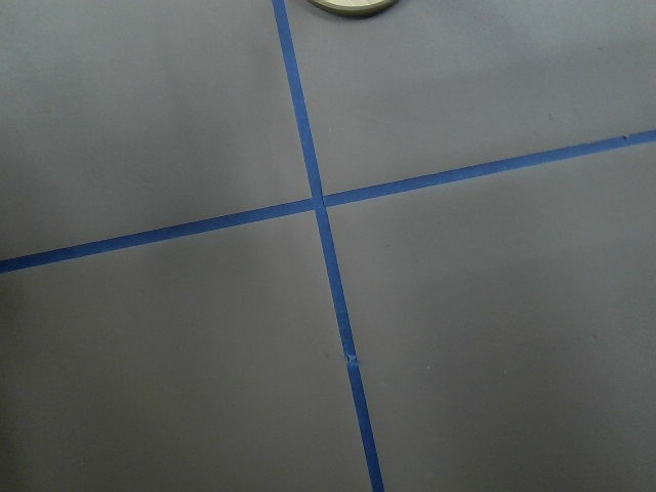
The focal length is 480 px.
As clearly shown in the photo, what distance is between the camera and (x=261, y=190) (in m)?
0.39

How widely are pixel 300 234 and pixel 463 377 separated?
0.18m

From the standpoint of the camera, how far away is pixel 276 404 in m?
0.39

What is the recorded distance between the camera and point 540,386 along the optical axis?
1.307ft

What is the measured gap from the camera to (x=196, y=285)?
0.39 meters

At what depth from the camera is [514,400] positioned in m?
0.40

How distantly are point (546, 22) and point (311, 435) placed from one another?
0.39 meters

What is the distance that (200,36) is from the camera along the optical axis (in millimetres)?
384

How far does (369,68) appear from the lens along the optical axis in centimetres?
38.9

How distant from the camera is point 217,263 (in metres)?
0.39

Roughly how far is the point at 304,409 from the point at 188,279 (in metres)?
0.14

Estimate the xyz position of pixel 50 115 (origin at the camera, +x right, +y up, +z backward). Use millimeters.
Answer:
(-222, 107, -380)

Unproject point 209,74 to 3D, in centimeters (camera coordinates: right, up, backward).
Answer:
(-9.6, 14.1, -38.4)

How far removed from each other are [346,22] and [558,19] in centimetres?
17.6

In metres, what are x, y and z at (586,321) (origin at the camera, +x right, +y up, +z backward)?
(0.216, -0.061, -0.399)

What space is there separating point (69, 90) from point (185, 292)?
0.19 m

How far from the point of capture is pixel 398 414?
0.39m

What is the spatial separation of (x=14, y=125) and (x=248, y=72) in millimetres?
192
